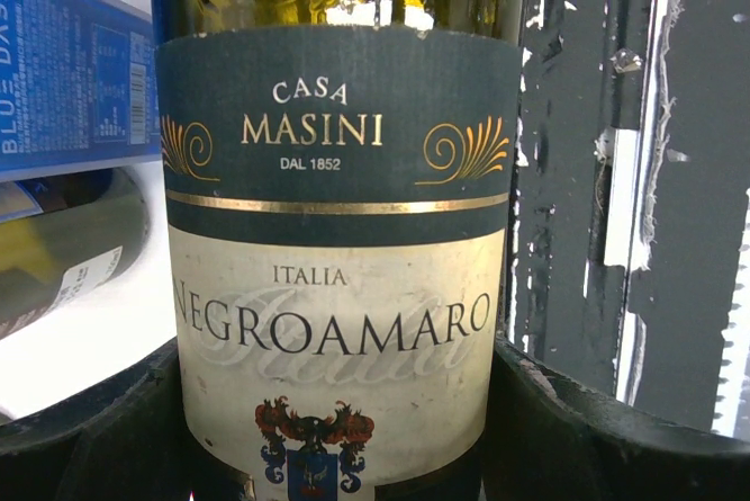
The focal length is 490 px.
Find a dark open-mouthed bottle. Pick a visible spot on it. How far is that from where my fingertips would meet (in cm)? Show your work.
Where the fingertips would meet: pixel (339, 333), depth ≈ 14.9 cm
Dark open-mouthed bottle: pixel (340, 101), depth ≈ 7.0 cm
Ahead = object depth - fingertip depth = 7.0 - 14.9 = -7.9 cm
Right of the fingertips ≈ 0.1 cm
Down from the fingertips ≈ -4.3 cm
Straight-line distance = √(ahead² + right² + down²) = √((-7.9)² + 0.1² + (-4.3)²) = 9.0 cm
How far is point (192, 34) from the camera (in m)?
0.076
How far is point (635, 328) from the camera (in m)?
0.263
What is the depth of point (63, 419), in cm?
7.8
